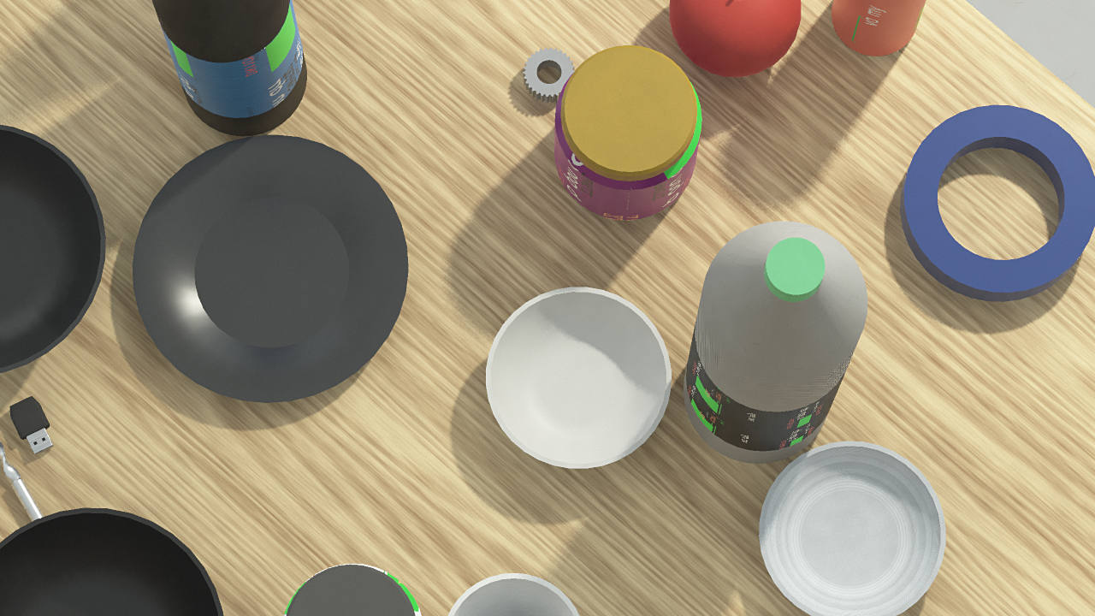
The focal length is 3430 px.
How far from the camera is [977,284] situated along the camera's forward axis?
2029 millimetres

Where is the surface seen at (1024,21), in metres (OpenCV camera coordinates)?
(0.388, -0.233, 2.791)

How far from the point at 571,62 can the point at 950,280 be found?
263mm

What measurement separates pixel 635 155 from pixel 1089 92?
899 millimetres

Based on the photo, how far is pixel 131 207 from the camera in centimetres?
206.3

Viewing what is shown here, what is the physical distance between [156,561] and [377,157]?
28.0 centimetres

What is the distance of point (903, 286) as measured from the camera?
2.05m

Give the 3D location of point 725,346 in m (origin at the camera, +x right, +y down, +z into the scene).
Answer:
(0.093, 0.020, 1.801)

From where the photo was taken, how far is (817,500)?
2020 millimetres

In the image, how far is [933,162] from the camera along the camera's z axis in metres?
2.05

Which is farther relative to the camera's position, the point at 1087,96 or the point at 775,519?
the point at 1087,96

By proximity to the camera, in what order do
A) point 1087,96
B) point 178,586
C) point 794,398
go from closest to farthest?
point 794,398
point 178,586
point 1087,96

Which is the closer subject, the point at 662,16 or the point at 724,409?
the point at 724,409

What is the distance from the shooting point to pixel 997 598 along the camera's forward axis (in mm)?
2011

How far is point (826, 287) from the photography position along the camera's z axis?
5.791 ft

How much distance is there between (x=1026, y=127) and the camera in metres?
2.05

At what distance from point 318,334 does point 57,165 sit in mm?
184
